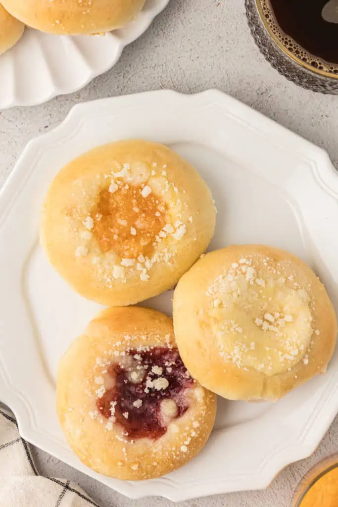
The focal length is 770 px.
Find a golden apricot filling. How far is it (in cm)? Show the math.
Pixel: (128, 221)
Edges: (92, 232), (167, 208)
Size in the image = sqrt((167 - 92)^2 + (232 - 208)^2) = 79 px
Real size: about 4.4 cm
Distance from the camera = focal length * real size / size in the image = 770 * 4.4 / 79 = 42.9 cm
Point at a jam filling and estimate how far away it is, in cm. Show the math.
Pixel: (147, 392)
Edges: (120, 424), (177, 350)
Size in the image = sqrt((177 - 120)^2 + (424 - 350)^2) = 93 px
Real size: about 5.3 cm
Distance from the camera = focal length * real size / size in the image = 770 * 5.3 / 93 = 43.9 cm
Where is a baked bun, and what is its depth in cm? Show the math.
Pixel: (126, 221)
Edges: (48, 257), (205, 184)
Size in the image = sqrt((205 - 48)^2 + (257 - 184)^2) = 173 px
Real size: about 9.7 cm
Distance from the camera = focal length * real size / size in the image = 770 * 9.7 / 173 = 43.2 cm
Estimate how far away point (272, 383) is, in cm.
41.8
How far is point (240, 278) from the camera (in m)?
0.418
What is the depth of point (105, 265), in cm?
43.0
